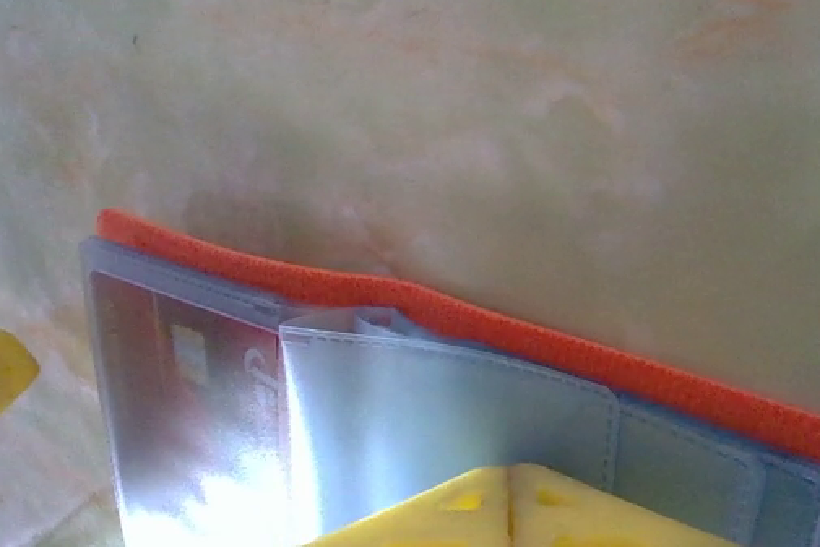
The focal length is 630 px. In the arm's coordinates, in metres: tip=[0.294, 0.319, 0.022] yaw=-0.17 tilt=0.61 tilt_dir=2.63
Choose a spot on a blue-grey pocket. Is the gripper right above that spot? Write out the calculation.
Blue-grey pocket: pixel (460, 411)
Going straight down, the gripper lands at: (537, 470)
Gap right in the image ≈ -0.008 m
Gap up in the image ≈ 0.012 m
Image right, in the arm's axes = (cos(yaw), sin(yaw)) = (cos(-0.17), sin(-0.17)) = (0.986, -0.169)
Image up, in the arm's axes = (-sin(yaw), cos(yaw)) = (0.169, 0.986)
Move = gap right · image right + gap up · image up = -0.008 · (0.986, -0.169) + 0.012 · (0.169, 0.986) = (-0.006, 0.013) m
Goal = tip + move = (0.294, 0.319) + (-0.006, 0.013) = (0.288, 0.332) m
Length of the move = √((-0.006)² + 0.013²) = 0.014 m
Lined up (within 0.02 m)? 0.014 < 0.02, so yes
